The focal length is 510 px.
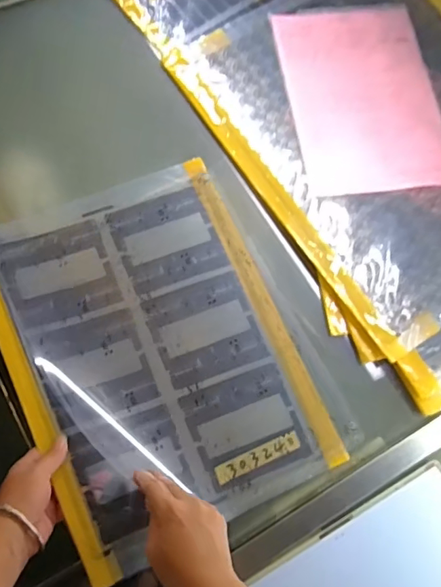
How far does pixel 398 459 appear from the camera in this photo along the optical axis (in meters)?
0.641

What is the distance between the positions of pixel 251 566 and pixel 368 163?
537 mm

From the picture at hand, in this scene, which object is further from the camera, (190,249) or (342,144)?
(342,144)

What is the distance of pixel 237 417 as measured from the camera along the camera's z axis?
61.7 centimetres

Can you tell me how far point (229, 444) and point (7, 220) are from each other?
0.395 m

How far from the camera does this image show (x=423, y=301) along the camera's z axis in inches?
27.62

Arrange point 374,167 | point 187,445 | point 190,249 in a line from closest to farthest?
point 187,445
point 190,249
point 374,167

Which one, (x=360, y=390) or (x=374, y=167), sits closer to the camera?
(x=360, y=390)

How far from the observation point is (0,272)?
579 millimetres

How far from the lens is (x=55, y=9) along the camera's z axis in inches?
27.24

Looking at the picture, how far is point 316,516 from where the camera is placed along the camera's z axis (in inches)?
23.85

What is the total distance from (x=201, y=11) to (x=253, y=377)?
1.764 ft

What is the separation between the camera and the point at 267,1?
2.611 ft

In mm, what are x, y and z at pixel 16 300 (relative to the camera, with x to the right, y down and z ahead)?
(-246, 10, 570)

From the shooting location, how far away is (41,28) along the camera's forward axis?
27.01 inches

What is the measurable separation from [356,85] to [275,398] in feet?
1.527

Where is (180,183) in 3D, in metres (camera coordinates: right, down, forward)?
(-0.061, -0.143, 0.686)

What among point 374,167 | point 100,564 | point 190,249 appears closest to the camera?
point 100,564

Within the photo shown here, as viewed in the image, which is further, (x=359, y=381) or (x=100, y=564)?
(x=359, y=381)

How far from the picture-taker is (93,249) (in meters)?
0.636

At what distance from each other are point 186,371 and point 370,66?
0.517 meters

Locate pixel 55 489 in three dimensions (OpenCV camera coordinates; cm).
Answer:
(-17.3, 20.4, 49.0)

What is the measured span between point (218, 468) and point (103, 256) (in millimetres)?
297
